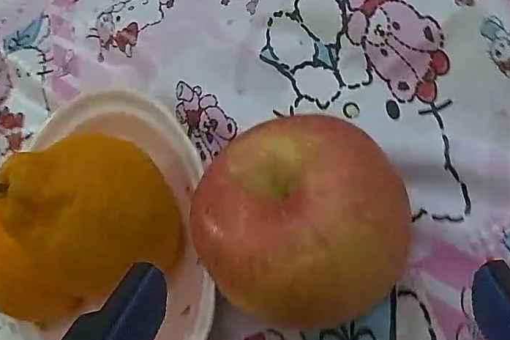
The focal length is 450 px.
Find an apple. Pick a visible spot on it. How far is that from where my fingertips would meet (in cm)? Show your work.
Where the fingertips would meet: at (322, 270), depth ≈ 12.9 cm
Apple: at (301, 209), depth ≈ 14.1 cm
Ahead = object depth - fingertip depth = 14.1 - 12.9 = 1.2 cm
Right of the fingertips ≈ -0.6 cm
Down from the fingertips ≈ -1.7 cm
Distance = √(ahead² + right² + down²) = √(1.2² + (-0.6)² + (-1.7)²) = 2.2 cm
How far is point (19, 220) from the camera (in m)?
0.163
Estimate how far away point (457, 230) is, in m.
0.174
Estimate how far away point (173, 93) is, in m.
0.246
